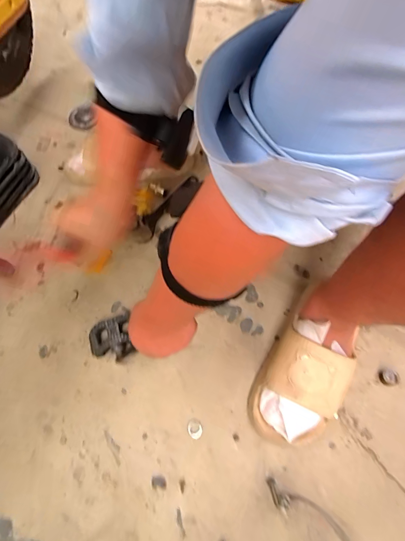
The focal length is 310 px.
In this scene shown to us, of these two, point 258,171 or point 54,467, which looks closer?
point 258,171

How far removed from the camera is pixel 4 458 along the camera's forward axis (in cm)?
47.1

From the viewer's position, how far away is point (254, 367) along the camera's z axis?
1.686ft

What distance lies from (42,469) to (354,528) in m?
0.446

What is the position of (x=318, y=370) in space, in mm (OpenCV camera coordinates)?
(164, 141, 439)

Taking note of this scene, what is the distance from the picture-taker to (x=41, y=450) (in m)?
0.473

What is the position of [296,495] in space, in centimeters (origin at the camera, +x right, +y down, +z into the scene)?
(13.1, 31.4, 43.3)

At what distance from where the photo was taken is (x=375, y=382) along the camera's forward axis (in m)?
0.493

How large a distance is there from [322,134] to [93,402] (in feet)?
1.666

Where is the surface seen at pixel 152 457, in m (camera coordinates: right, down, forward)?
(-0.074, 0.278, 0.462)

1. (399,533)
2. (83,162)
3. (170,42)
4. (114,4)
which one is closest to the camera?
(114,4)

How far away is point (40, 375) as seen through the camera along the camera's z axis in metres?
0.522

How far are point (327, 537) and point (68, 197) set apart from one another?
0.746m

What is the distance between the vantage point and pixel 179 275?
0.258 m

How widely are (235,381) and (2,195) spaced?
0.579 metres

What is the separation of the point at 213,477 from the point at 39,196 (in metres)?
0.656

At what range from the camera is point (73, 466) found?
46.0 cm

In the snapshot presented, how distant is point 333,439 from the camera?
463 millimetres

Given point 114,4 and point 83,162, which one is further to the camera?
point 83,162

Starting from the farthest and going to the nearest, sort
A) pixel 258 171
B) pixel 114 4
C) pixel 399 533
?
pixel 399 533 > pixel 114 4 > pixel 258 171

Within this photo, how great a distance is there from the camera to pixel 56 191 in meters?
0.703

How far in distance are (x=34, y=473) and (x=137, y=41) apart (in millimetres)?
572

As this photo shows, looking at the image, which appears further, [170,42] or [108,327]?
[108,327]
